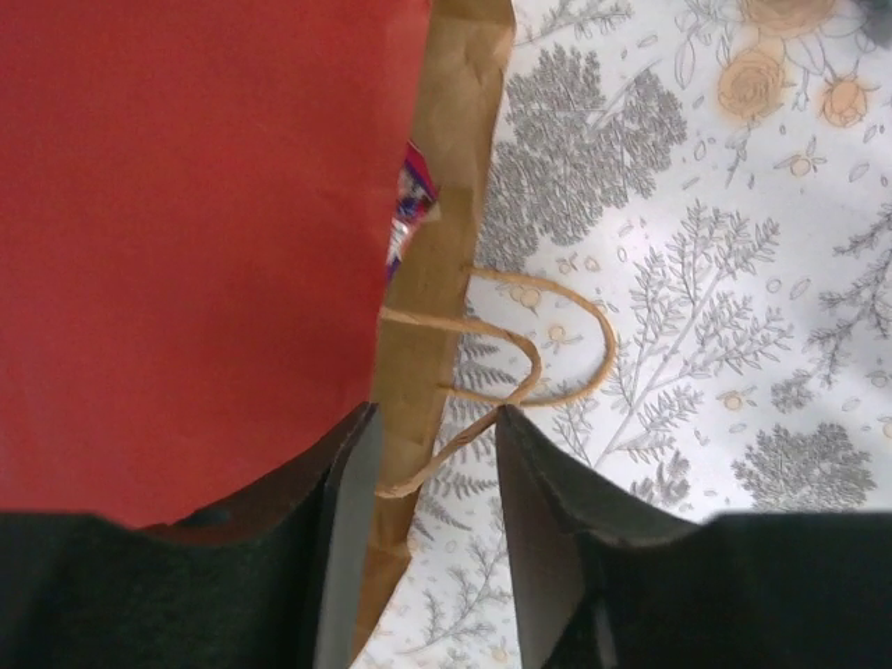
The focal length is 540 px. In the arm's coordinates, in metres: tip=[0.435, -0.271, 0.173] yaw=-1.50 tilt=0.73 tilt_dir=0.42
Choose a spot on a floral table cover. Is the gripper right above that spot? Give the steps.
Floral table cover: pixel (691, 160)
Going straight down, the gripper lands at: (524, 319)
Offset right in the image: about 0.079 m
Offset up in the image: about 0.083 m
Image right, in the arm's axes = (cos(yaw), sin(yaw)) = (cos(-1.50), sin(-1.50)) = (0.071, -0.997)
Image up, in the arm's axes = (-sin(yaw), cos(yaw)) = (0.997, 0.071)
Move = offset right * image right + offset up * image up = 0.079 * (0.071, -0.997) + 0.083 * (0.997, 0.071) = (0.088, -0.073) m
Target = tip + move = (0.435, -0.271) + (0.088, -0.073) = (0.523, -0.344) m
Distance to move = sqrt(0.088^2 + (-0.073)^2) = 0.114 m
Lined up (within 0.02 m)? 0.114 >= 0.02, so no
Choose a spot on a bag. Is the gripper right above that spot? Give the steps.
Bag: pixel (202, 152)
Going straight down, the gripper lands at: (524, 319)
Offset right in the image: about -0.096 m
Offset up in the image: about 0.076 m
Image right, in the arm's axes = (cos(yaw), sin(yaw)) = (cos(-1.50), sin(-1.50)) = (0.071, -0.997)
Image up, in the arm's axes = (-sin(yaw), cos(yaw)) = (0.997, 0.071)
Move = offset right * image right + offset up * image up = -0.096 * (0.071, -0.997) + 0.076 * (0.997, 0.071) = (0.069, 0.101) m
Target = tip + move = (0.435, -0.271) + (0.069, 0.101) = (0.504, -0.170) m
Distance to move = sqrt(0.069^2 + 0.101^2) = 0.122 m
Lined up (within 0.02 m)? 0.122 >= 0.02, so no
